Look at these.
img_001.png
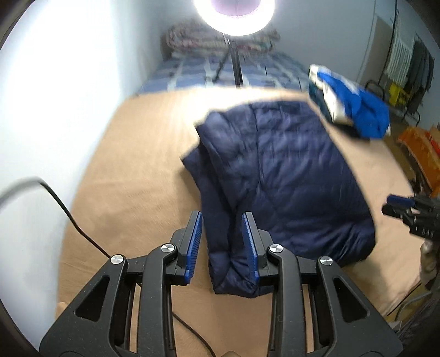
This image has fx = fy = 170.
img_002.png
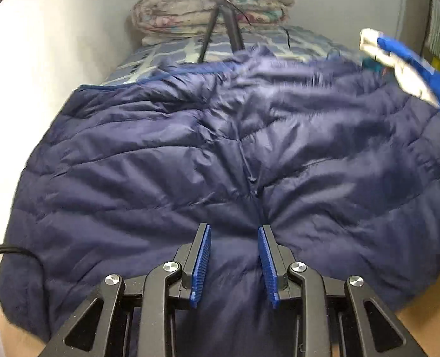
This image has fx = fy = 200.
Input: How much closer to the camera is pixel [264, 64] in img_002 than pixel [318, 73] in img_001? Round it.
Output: 22 cm
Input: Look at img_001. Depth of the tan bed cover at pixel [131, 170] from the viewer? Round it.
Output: about 33 cm
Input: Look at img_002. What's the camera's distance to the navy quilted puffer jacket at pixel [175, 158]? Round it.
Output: about 17 cm
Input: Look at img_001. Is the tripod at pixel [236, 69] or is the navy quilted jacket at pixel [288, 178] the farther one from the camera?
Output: the tripod
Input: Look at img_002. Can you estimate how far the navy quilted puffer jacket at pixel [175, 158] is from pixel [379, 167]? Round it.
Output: about 18 cm
